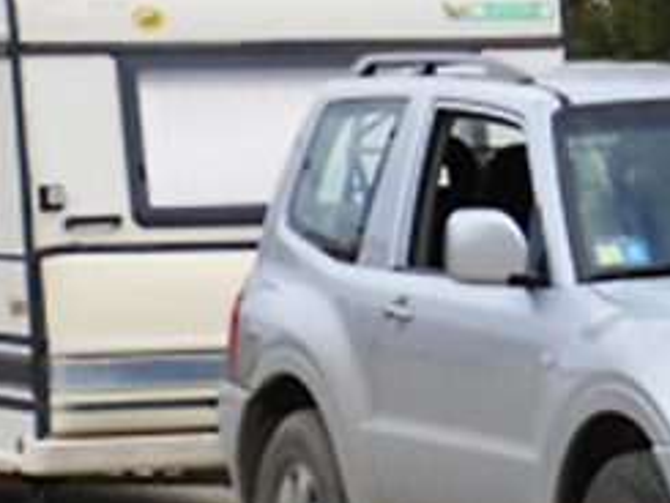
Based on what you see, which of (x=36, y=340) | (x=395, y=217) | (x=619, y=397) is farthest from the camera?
(x=36, y=340)

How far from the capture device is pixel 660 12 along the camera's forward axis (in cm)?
2798

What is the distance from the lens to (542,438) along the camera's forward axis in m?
11.7

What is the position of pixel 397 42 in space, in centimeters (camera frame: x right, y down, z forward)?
(26, -85, 1724)

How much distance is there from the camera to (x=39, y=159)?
16326 millimetres

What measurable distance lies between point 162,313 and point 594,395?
5075 millimetres

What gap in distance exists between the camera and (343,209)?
13.6m

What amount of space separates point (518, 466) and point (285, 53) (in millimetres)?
5264

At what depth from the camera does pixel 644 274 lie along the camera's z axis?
11776 millimetres

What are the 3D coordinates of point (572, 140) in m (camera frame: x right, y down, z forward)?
(0.69, -0.32, 12.31)

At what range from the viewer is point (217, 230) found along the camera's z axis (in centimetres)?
1644

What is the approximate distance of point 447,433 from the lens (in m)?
12.4

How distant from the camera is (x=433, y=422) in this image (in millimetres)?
12532

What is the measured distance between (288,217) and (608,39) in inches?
587

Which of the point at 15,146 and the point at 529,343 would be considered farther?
the point at 15,146

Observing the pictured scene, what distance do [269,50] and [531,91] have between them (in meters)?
4.45

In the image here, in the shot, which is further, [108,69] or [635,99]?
[108,69]

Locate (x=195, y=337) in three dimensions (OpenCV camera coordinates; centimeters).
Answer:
(-54, 33, 1621)

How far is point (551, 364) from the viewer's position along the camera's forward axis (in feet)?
38.3

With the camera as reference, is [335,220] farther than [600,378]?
Yes

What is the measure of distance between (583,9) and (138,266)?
14260mm

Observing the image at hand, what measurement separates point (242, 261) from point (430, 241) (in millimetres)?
3382

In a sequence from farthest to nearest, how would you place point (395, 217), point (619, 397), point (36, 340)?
point (36, 340) → point (395, 217) → point (619, 397)
